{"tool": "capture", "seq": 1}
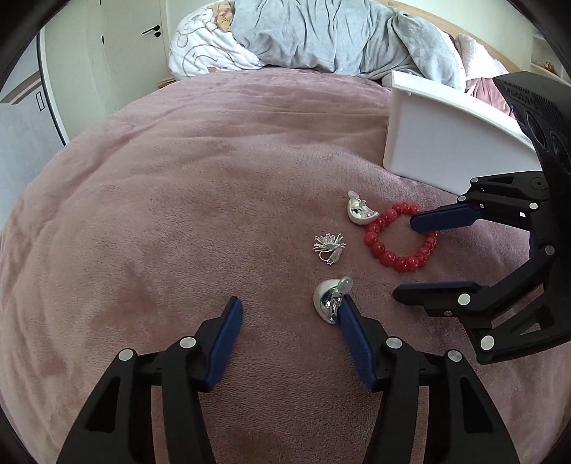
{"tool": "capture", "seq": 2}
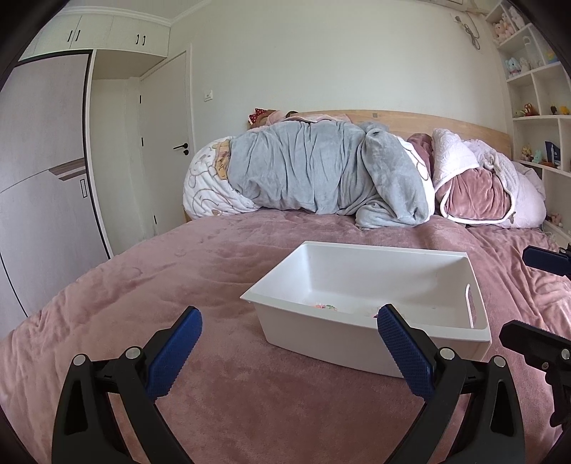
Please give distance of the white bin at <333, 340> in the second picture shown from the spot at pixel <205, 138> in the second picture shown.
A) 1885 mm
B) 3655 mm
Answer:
A
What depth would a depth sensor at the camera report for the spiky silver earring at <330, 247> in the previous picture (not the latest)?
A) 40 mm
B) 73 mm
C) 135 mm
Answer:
C
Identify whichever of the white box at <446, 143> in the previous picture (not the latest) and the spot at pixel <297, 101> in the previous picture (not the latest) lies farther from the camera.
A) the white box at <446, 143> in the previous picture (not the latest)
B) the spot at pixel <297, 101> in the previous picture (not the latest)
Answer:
B
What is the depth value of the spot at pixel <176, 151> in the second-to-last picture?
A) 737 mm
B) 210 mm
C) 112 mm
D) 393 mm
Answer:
B
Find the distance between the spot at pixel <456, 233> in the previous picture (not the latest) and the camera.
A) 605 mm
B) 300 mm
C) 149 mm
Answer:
C
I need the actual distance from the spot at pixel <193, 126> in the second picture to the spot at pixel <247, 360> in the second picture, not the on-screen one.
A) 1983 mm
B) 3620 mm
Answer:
A
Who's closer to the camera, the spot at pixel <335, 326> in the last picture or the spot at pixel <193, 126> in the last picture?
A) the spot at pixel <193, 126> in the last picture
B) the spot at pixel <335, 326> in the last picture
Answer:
B
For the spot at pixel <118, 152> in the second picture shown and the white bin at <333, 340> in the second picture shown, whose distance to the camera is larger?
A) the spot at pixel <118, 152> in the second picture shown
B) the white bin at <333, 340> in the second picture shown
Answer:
A
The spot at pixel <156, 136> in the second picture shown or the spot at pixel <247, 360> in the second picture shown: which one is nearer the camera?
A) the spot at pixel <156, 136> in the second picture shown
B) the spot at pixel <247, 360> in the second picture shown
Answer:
B
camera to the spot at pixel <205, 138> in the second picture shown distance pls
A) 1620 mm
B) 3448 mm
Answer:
A
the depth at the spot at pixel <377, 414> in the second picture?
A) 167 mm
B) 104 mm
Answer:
A
